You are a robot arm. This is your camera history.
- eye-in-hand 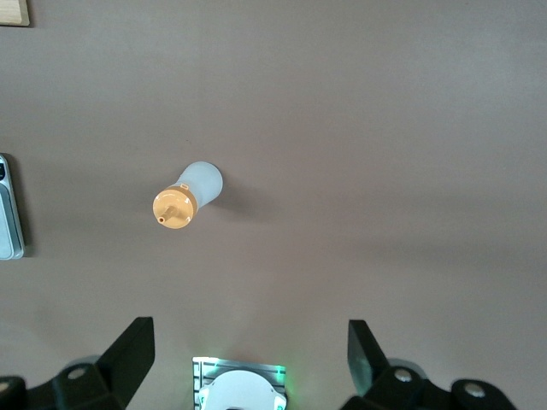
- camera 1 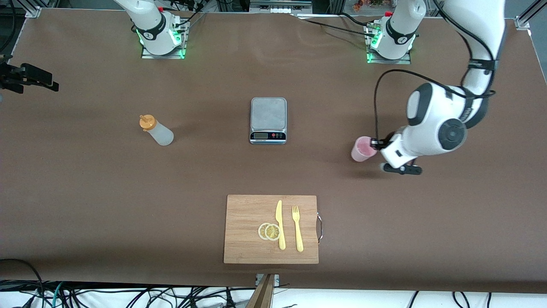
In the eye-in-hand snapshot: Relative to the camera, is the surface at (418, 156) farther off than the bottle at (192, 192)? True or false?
True
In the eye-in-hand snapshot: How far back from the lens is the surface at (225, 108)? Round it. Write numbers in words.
Fifty-three centimetres
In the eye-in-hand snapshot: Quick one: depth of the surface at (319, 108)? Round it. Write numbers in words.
Fifty-two centimetres
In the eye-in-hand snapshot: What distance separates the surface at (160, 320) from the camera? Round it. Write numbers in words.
Sixty-seven centimetres
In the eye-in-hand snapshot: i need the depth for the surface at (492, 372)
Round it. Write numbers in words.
Sixty-five centimetres
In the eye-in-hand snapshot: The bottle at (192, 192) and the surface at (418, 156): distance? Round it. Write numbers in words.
Thirty-six centimetres
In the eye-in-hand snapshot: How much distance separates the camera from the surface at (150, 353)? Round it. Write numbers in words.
Fifteen centimetres
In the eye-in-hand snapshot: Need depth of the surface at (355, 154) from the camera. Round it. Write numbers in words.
Fifty-four centimetres
